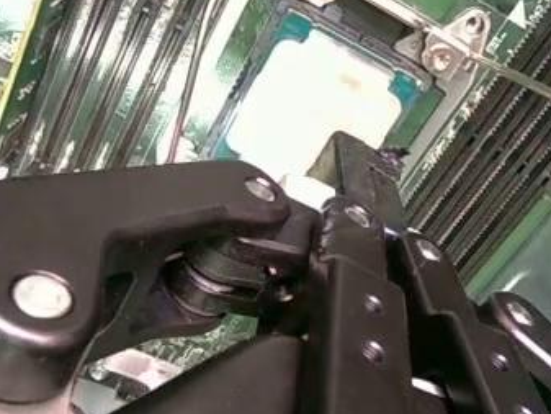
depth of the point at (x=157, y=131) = 20 centimetres
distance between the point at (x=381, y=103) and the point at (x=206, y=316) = 11 centimetres
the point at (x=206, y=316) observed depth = 11 centimetres
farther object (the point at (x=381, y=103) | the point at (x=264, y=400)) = The point at (x=381, y=103)
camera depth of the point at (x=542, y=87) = 19 centimetres
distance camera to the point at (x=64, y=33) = 19 centimetres
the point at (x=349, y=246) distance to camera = 11 centimetres
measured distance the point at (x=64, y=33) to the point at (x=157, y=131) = 4 centimetres
